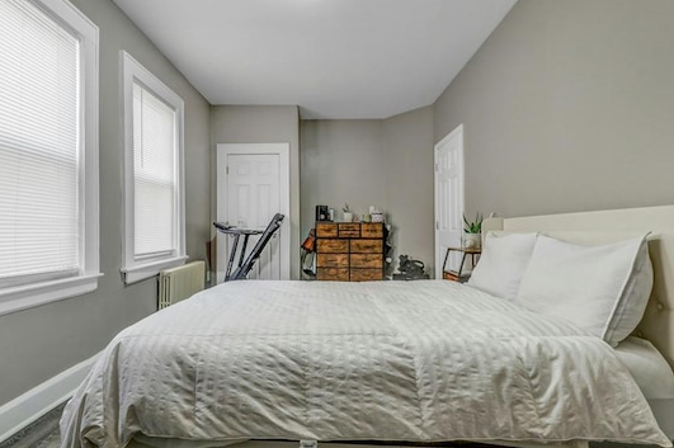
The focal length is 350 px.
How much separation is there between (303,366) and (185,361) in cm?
39

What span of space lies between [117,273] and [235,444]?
6.22 feet

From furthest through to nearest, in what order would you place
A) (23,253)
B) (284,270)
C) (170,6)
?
(284,270)
(170,6)
(23,253)

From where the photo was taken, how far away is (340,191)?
5.21 metres

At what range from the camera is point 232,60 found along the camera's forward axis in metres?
3.37

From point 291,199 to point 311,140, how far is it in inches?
47.4

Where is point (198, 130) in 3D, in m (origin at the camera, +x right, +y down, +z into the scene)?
(-1.66, -1.11, 4.12)

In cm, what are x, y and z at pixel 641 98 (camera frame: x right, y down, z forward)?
(133, -55, 163)

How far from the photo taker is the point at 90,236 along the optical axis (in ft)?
7.08

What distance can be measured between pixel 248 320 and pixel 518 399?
0.94 m

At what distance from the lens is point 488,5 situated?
8.77 feet

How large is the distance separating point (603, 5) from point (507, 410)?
200 cm

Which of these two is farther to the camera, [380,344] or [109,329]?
[109,329]

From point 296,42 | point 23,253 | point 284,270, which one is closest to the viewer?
point 23,253

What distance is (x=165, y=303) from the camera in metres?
3.01

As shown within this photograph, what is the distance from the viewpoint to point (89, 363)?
6.92 feet

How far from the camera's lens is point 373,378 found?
1071 mm

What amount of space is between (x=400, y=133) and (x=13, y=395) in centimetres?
477

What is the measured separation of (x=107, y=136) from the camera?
240 centimetres

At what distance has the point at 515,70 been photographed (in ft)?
8.78

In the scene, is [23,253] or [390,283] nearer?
[23,253]

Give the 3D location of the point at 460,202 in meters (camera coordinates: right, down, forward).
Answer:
(1.32, -0.22, 3.84)

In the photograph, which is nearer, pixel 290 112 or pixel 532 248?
pixel 532 248
